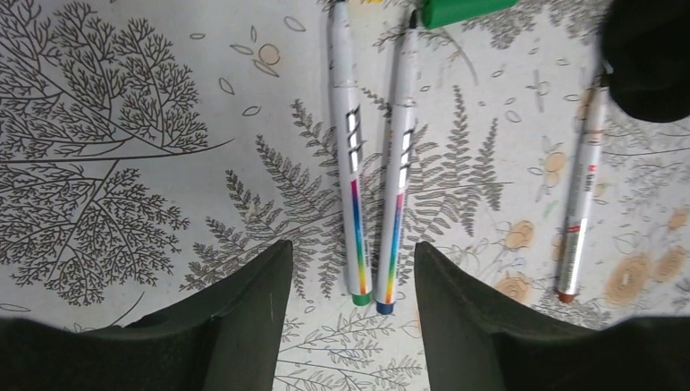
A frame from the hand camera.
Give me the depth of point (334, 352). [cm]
Looking through the camera, point (334, 352) is about 19.7cm away.
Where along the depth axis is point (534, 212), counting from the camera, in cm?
The camera is separated from point (534, 212) by 20.9cm.
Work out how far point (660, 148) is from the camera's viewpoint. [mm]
In this image, the depth of point (660, 148) is roughly 225mm.
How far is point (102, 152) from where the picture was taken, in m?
Point (102, 152) has a depth from the camera of 0.135m.
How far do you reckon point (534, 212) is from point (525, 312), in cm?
Measured in 3D, the distance from point (534, 212) to point (525, 312) is 14.6cm.
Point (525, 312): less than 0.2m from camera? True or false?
True.
